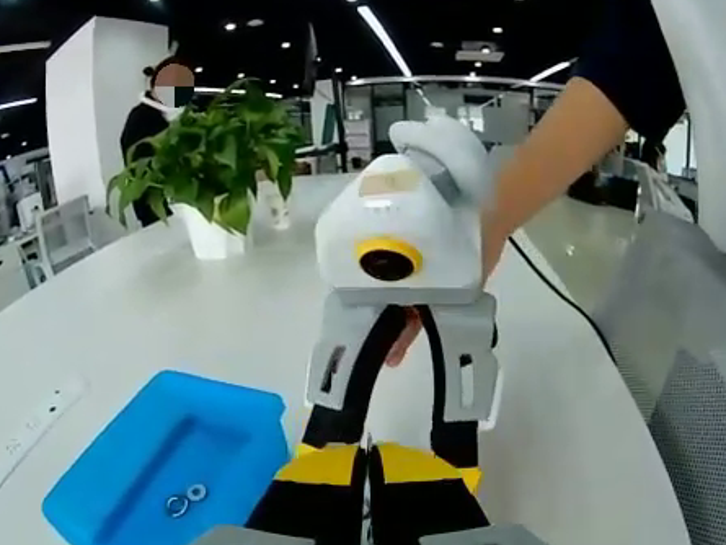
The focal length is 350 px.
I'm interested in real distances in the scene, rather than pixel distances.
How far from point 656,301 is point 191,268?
73.1 cm

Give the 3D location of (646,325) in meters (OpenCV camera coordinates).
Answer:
(0.305, 0.052, 0.273)

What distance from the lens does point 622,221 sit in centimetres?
376.8

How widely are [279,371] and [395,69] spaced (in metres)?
5.931

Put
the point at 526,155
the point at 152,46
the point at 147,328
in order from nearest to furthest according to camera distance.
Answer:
the point at 526,155
the point at 147,328
the point at 152,46

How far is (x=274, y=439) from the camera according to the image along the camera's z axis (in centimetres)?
20.8

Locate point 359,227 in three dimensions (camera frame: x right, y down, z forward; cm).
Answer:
(-0.1, -1.7, 13.3)

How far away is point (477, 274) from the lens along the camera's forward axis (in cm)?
14.9

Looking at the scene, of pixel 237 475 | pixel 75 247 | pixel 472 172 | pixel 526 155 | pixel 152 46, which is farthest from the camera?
pixel 152 46

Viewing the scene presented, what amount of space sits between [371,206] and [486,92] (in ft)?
20.652

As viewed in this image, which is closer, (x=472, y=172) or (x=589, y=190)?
(x=472, y=172)

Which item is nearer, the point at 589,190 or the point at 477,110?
the point at 589,190

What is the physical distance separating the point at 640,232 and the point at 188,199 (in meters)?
0.647

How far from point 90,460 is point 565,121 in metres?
0.421

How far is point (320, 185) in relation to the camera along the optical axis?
1.414 meters

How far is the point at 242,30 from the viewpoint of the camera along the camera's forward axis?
11.092ft

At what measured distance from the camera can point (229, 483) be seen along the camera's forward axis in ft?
0.505

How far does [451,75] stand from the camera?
5.159 m

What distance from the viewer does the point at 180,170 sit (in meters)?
0.511

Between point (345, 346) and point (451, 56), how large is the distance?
19.826ft

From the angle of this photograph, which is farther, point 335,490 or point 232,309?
point 232,309

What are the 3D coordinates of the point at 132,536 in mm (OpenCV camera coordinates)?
(-158, 177, 141)

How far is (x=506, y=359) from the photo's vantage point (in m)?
0.313
